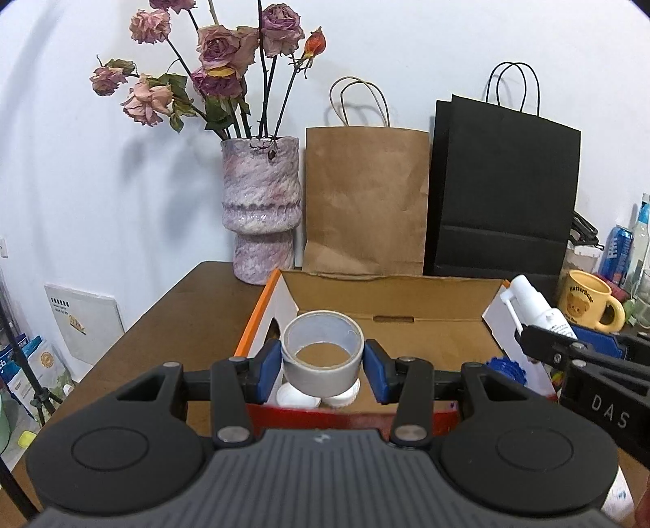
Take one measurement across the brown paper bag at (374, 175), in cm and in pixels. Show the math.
True span ≈ 20.4 cm
Endpoints: (305, 174), (428, 177)
Span in pixels = √((428 - 305)² + (177 - 174)²) = 123 px
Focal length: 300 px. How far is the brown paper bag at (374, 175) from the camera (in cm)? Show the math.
Depth = focal length · true span / span in pixels = 300 · 20.4 / 123 = 49.8 cm
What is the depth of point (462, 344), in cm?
36.4
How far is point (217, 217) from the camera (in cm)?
58.8
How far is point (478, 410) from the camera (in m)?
0.065
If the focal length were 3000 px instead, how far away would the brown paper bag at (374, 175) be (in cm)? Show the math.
Depth = focal length · true span / span in pixels = 3000 · 20.4 / 123 = 497.6 cm
